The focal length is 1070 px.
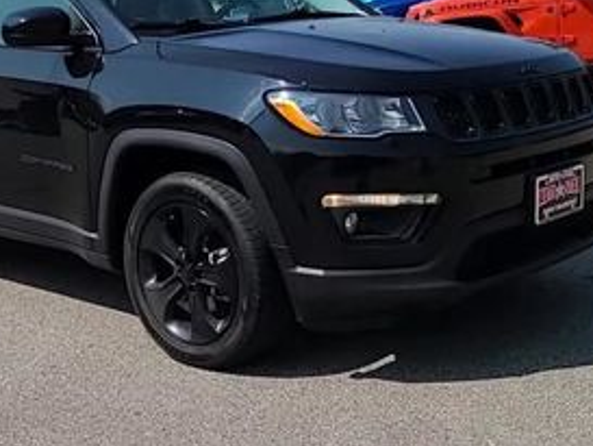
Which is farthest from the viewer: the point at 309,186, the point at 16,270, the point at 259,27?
the point at 16,270

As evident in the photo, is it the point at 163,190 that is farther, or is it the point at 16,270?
the point at 16,270

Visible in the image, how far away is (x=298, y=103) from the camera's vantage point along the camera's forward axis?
12.8ft

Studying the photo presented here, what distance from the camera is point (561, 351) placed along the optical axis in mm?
4322

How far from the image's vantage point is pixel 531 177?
411cm

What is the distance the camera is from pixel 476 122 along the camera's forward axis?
3.95m

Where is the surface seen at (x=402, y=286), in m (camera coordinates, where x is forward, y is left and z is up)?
(3.87, -0.38, -0.23)

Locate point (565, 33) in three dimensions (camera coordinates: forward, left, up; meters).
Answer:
(11.60, -2.88, 2.02)

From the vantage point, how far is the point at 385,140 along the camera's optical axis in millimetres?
3805

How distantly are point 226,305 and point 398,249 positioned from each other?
772 millimetres

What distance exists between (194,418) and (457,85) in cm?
154

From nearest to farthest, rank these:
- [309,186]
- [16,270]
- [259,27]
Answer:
[309,186], [259,27], [16,270]

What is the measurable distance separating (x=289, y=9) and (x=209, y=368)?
5.94 ft

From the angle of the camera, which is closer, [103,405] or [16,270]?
[103,405]

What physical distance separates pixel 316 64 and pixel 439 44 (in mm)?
637

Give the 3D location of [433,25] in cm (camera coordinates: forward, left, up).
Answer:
(492, -62, 90)

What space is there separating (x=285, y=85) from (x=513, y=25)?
27.5 feet

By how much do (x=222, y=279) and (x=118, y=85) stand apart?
3.04 feet

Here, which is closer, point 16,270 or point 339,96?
point 339,96

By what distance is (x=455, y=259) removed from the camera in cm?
390

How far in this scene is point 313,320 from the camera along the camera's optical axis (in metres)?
3.98

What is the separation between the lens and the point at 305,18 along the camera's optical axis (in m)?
4.93

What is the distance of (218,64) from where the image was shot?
13.5 ft
